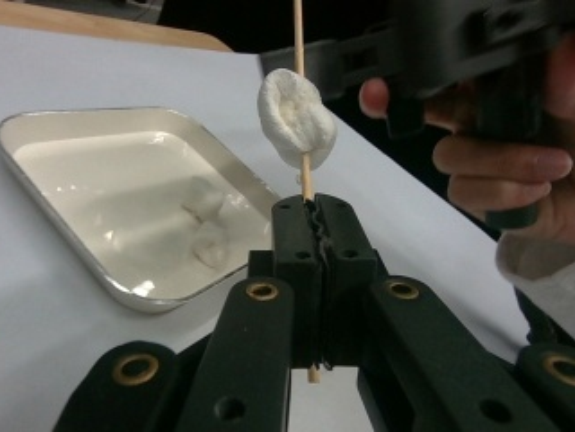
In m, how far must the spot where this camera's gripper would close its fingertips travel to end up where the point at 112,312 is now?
0.116

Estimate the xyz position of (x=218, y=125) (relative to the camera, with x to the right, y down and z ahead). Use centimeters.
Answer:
(-6.7, -8.8, 37.5)

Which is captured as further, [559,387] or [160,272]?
[160,272]

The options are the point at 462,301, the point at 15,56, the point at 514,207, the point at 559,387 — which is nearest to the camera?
the point at 559,387

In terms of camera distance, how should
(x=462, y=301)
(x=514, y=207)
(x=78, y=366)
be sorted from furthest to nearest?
(x=462, y=301) → (x=514, y=207) → (x=78, y=366)

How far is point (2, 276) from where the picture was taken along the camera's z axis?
165 mm

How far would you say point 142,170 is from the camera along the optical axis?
0.265 m

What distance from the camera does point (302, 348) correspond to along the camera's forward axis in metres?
0.081

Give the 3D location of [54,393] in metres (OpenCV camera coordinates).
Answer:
(-0.089, 0.068, 0.144)

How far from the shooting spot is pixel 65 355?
15.6 centimetres

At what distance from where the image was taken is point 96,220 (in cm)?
21.3

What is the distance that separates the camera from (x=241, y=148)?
0.364 m

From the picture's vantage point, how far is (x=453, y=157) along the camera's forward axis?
18.5cm

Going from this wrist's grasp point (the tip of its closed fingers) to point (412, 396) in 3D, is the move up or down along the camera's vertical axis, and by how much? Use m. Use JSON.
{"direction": "down", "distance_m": 0.018}

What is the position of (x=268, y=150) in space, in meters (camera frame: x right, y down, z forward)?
(-0.019, -0.065, 0.389)

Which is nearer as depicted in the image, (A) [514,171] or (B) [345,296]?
(B) [345,296]

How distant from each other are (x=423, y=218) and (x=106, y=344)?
0.382 m

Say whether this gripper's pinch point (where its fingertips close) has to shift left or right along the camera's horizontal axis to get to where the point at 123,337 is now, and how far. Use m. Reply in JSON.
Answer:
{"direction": "left", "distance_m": 0.080}

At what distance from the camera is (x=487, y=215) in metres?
0.193

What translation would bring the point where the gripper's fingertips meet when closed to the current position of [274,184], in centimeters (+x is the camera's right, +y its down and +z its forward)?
(-1.7, -3.5, 23.1)

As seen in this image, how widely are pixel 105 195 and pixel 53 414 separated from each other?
0.128m

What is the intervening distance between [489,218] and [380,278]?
142mm

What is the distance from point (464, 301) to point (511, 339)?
0.051 meters

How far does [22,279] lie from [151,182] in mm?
108

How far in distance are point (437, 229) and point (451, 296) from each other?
4.61 inches

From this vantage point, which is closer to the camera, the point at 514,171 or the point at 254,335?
the point at 254,335

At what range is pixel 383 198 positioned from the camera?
443 mm
